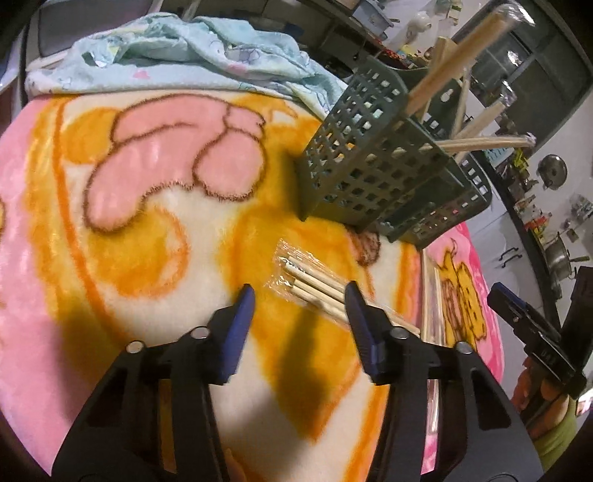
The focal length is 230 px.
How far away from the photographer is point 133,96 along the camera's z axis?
14.3 centimetres

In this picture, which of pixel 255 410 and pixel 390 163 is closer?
pixel 255 410

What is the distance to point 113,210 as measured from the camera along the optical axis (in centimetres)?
10.1

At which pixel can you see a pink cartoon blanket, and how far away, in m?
(111, 222), 0.098 m

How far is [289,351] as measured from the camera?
118 millimetres

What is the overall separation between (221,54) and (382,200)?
0.277 meters

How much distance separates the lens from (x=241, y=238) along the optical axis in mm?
138

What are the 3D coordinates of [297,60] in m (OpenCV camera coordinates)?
(0.002, -0.256, 0.262)

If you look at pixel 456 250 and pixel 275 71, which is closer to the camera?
pixel 275 71

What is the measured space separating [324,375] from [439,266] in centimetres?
23.5

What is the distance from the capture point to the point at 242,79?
0.226 m

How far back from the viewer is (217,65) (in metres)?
0.207

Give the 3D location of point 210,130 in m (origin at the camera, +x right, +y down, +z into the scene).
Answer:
(-0.073, -0.090, 0.170)

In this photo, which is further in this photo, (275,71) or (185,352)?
(275,71)

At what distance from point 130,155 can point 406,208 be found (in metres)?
0.229

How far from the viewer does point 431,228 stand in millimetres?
219

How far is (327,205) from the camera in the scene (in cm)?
17.1

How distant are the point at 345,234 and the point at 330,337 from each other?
8.9 centimetres
